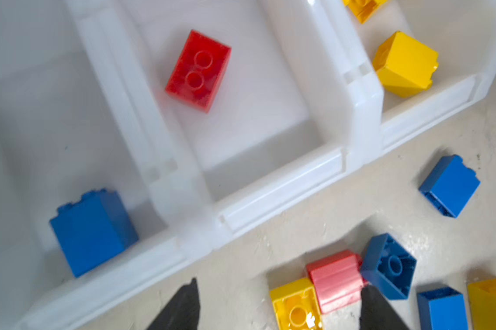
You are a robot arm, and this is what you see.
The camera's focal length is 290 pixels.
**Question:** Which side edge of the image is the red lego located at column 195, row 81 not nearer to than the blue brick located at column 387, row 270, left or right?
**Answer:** Right.

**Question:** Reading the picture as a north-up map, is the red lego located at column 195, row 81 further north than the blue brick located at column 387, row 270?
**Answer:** Yes.

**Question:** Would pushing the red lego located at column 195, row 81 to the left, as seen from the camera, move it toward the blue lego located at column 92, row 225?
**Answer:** Yes.

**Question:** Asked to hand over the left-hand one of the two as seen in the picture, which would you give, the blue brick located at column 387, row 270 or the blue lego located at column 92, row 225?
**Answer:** The blue lego.

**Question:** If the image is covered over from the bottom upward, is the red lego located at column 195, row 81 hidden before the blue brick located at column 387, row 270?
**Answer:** No.

